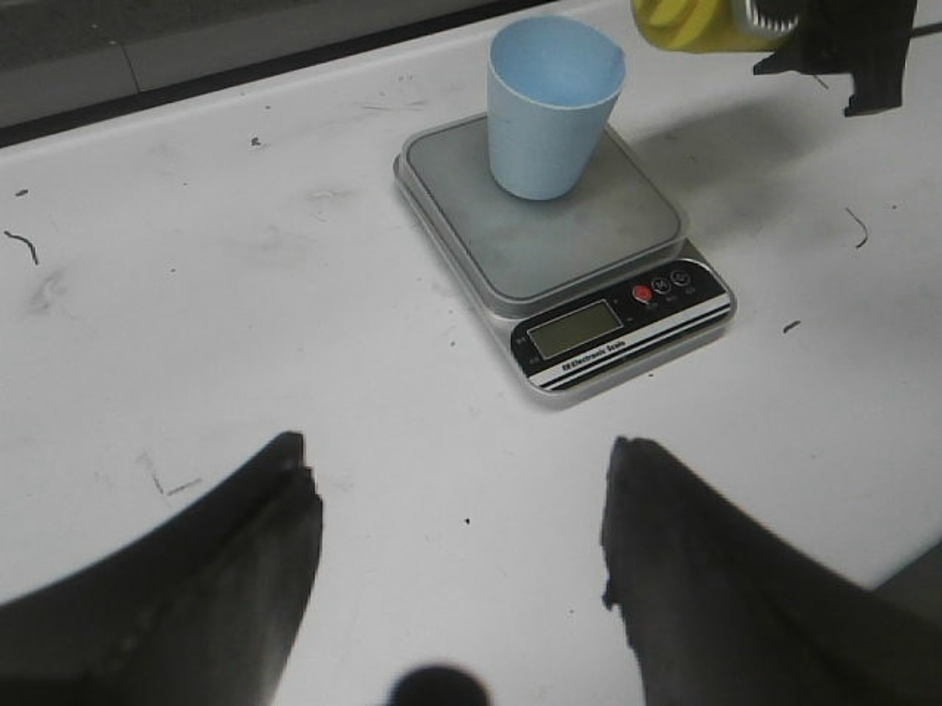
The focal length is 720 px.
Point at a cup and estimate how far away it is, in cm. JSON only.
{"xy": [554, 66], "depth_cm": 42.5}
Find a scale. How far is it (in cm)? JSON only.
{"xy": [590, 287], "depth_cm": 42.5}
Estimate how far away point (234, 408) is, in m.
0.391
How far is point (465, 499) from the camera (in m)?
0.374
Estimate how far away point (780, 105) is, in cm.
57.2
